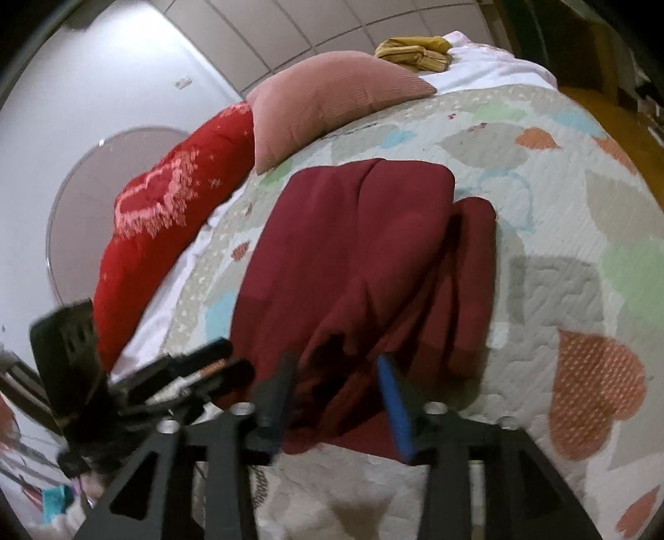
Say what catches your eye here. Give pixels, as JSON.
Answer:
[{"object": "mustard garment", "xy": [415, 52]}]

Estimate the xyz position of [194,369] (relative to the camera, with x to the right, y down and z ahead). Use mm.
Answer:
(-118, 63, 188)

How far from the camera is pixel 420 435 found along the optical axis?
6.7cm

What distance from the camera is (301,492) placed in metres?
0.160

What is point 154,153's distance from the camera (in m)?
1.162

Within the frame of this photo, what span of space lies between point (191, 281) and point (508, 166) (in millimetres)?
527

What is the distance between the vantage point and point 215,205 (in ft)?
1.864

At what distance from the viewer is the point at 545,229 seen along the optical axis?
6.25 inches

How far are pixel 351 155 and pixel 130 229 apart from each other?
0.533 metres

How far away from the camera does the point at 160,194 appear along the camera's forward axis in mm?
506

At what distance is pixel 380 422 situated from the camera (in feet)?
0.466

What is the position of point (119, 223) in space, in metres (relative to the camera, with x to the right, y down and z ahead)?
(-0.566, -0.187, 0.480)

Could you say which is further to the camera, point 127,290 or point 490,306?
point 127,290

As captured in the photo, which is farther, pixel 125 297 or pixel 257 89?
pixel 257 89

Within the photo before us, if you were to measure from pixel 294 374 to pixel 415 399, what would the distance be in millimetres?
49

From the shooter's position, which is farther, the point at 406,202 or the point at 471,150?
the point at 471,150

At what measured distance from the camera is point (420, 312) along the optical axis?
0.475 ft

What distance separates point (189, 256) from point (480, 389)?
566 millimetres
